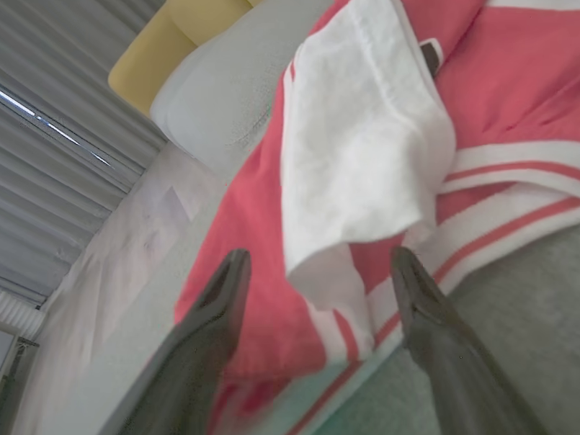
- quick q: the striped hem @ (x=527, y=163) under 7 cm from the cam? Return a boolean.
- false
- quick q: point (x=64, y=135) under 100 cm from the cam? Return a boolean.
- false
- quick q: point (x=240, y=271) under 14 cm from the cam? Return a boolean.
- true
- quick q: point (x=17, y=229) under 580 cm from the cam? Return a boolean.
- true
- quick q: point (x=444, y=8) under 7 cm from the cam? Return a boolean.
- false
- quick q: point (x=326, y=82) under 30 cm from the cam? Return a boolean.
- true
